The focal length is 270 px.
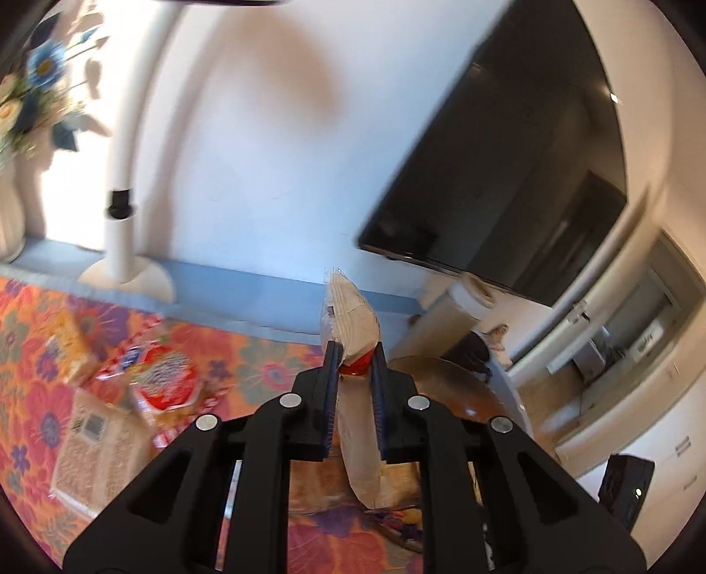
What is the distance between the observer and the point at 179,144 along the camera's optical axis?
263 millimetres

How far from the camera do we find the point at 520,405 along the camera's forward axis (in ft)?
1.37

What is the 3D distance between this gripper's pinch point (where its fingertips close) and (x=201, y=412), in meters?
0.20

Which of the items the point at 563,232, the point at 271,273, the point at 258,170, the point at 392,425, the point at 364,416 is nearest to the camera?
the point at 392,425

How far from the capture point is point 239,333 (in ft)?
1.11

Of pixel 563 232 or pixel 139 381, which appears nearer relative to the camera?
pixel 139 381

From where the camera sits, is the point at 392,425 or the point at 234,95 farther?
the point at 234,95

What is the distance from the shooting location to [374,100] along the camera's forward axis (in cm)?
30.9

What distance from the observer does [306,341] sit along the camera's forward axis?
0.39 metres

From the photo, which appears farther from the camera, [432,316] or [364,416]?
[432,316]

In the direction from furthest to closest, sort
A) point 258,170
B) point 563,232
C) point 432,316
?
point 563,232 → point 432,316 → point 258,170

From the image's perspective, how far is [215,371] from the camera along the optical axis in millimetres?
284

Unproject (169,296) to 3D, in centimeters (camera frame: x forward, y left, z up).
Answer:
(31.0, 24.8, -1.8)

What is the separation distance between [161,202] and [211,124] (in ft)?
0.43

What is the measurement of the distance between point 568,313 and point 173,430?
1906 mm

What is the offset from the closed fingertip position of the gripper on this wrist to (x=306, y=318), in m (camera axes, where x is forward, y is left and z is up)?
(0.313, 0.075, -0.023)

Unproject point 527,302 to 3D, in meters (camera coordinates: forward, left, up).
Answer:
(1.008, -0.762, -0.085)

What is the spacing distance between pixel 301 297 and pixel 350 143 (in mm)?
269

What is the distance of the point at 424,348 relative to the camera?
0.40m

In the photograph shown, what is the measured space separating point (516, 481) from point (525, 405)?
8.663 feet

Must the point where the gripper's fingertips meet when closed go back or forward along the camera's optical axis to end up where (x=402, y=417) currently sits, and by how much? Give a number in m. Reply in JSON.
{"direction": "back", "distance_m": 0.056}

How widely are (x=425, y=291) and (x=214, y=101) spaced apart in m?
0.59

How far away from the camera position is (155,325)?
262 millimetres

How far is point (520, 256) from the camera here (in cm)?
51.3

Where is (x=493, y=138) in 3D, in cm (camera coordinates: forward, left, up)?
(28.8, -18.5, 19.1)

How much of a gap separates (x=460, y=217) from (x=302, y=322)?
0.29 m

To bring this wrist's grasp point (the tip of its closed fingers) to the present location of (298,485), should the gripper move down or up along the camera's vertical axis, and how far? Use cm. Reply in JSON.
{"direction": "down", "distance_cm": 15.8}
